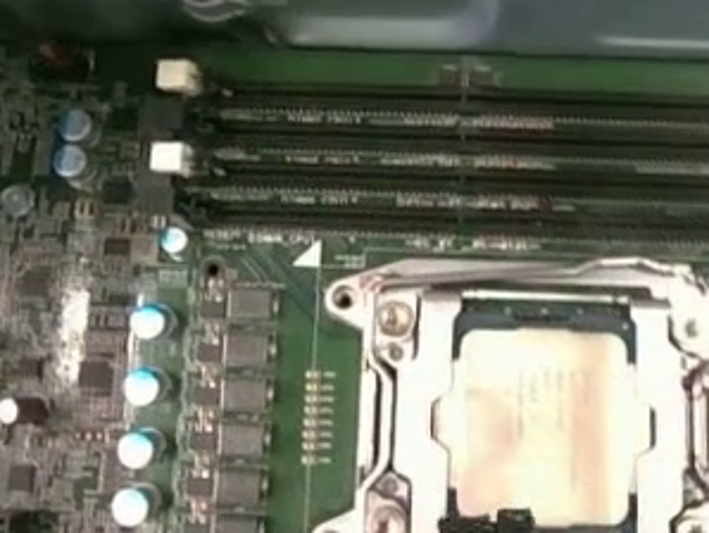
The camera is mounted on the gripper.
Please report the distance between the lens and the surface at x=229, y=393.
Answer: 22.2 cm
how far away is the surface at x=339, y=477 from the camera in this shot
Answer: 22.4 cm
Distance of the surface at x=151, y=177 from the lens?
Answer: 22.5 cm
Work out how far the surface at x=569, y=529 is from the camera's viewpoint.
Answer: 21.4 cm
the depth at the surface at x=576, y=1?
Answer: 20.5 cm
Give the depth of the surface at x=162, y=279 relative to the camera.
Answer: 23.3 cm
